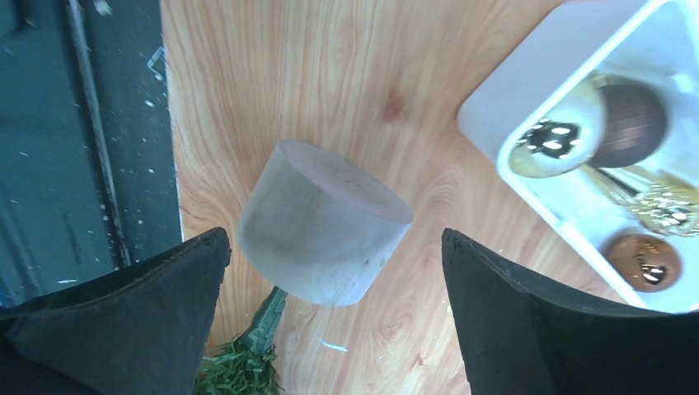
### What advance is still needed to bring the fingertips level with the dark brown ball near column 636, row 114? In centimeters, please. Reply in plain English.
In the gripper's forward direction, the gap from the tips to the dark brown ball near column 636, row 114 measures 6.9 centimeters.

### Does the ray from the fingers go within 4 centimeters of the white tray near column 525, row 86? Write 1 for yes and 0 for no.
0

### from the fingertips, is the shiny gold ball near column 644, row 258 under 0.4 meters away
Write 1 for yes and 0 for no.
1

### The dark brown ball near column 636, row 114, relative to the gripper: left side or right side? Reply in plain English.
Relative to the gripper, the dark brown ball near column 636, row 114 is on the right.

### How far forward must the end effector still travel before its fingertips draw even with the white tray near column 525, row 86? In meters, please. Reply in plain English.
Measured along the approach axis, the fingertips are short of the white tray near column 525, row 86 by 0.063 meters.

